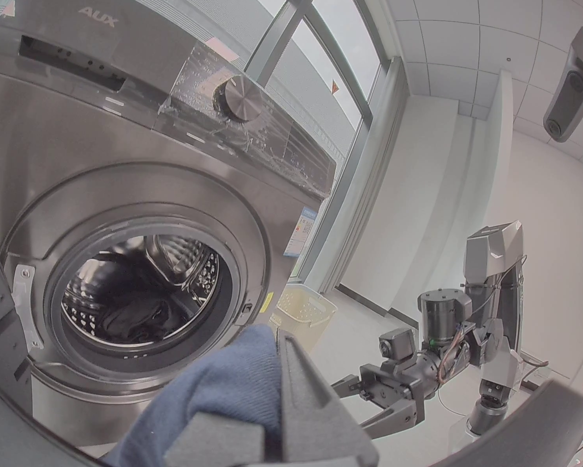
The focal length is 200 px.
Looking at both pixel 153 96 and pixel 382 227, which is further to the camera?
pixel 382 227

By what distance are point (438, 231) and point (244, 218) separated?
2582 millimetres

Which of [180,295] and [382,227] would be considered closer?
[180,295]

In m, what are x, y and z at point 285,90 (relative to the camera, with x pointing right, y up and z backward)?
(-0.020, 0.925, -1.141)

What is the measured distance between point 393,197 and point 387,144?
63.8 centimetres

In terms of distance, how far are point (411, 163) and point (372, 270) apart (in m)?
1.412

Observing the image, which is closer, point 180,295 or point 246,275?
point 246,275

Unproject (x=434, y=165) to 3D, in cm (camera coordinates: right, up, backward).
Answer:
(176.7, 79.9, -216.4)

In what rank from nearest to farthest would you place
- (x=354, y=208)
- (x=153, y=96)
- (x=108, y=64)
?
(x=108, y=64)
(x=153, y=96)
(x=354, y=208)

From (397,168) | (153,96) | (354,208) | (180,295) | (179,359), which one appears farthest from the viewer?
(397,168)

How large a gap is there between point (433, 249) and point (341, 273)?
114.5cm

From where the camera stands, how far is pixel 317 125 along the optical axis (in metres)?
1.541

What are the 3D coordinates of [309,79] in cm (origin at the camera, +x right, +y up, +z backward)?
(15.8, 110.9, -125.0)

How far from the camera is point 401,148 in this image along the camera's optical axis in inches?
92.38

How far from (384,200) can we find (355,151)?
74.5 centimetres

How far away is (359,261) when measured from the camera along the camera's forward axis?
250.3cm

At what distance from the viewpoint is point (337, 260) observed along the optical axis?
2148 mm

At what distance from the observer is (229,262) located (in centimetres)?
32.5

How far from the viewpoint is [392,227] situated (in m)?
2.359

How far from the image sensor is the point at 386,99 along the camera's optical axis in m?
1.863

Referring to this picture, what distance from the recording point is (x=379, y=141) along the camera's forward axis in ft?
6.386

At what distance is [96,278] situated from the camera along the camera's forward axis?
0.384 m

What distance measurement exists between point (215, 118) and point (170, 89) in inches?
2.39
